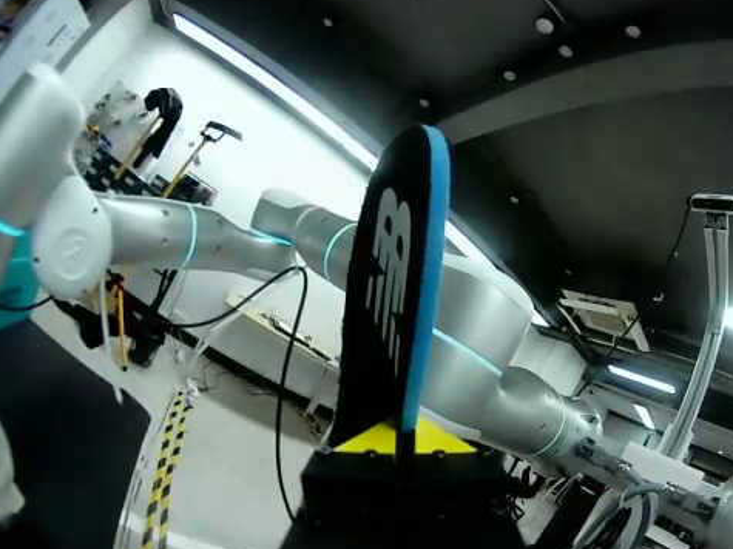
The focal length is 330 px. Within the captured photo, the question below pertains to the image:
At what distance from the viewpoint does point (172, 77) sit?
7.967 feet

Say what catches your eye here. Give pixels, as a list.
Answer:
- insole (395, 264)

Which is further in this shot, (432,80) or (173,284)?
(173,284)

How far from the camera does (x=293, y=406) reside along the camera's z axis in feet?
10.508

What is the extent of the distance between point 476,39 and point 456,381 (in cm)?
242.8

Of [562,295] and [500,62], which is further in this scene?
[562,295]

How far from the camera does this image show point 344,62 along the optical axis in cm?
275.8

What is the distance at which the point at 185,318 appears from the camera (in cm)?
276.9

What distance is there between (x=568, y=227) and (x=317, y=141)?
2733 mm

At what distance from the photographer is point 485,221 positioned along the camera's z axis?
3.368m

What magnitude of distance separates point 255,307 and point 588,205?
3236 millimetres

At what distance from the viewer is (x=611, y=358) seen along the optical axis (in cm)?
364.0

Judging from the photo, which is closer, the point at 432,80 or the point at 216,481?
the point at 216,481

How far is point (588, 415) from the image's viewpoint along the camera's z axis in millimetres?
420

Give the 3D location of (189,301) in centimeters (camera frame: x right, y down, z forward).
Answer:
(-170.0, 21.9, 276.9)

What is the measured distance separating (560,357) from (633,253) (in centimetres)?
231.1

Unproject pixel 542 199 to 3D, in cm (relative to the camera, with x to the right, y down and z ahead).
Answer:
(173.1, -78.8, 286.2)

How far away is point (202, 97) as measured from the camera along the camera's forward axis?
2.608m
